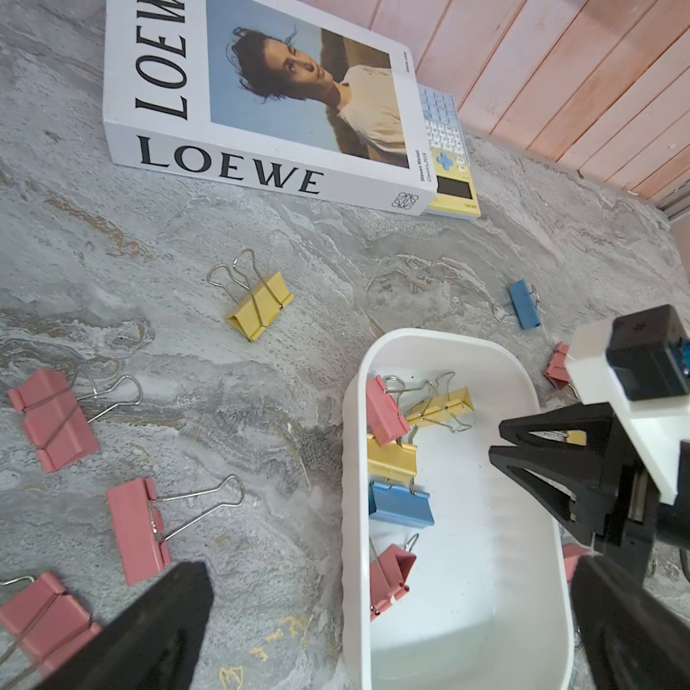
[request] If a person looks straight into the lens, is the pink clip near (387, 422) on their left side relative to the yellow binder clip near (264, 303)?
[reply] Yes.
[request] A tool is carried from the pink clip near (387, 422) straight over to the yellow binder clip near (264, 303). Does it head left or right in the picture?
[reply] Left.
